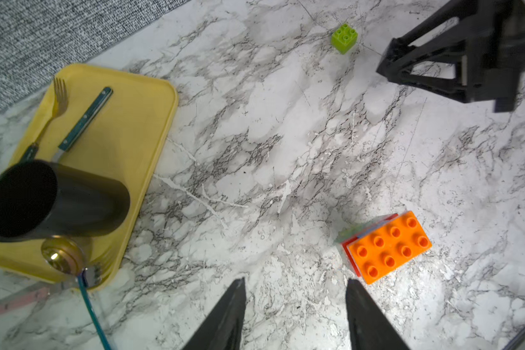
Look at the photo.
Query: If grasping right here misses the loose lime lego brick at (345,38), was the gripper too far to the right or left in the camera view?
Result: Left
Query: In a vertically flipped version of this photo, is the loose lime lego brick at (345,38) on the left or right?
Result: Right
